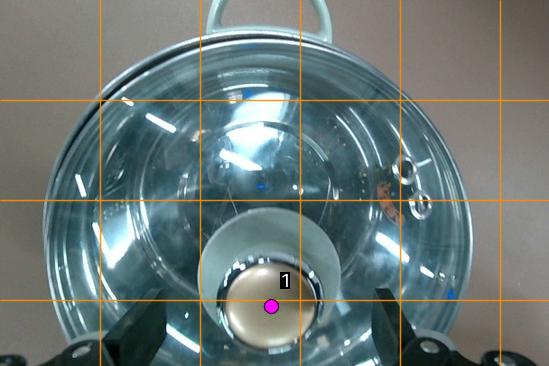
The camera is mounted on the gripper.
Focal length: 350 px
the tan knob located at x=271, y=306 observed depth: 14 cm.
